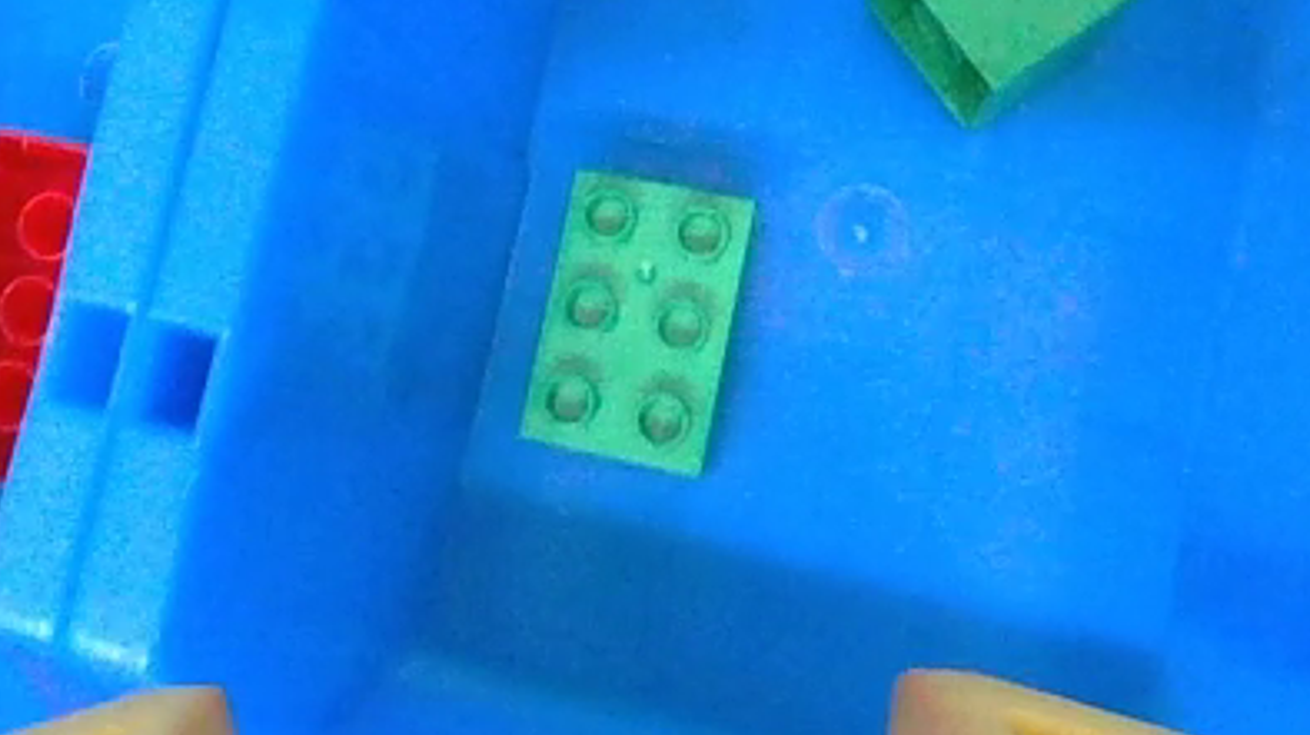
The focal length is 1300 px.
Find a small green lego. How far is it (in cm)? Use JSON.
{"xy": [653, 251], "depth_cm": 22.3}
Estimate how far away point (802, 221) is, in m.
0.237
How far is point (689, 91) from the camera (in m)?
0.244
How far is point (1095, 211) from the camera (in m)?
0.229
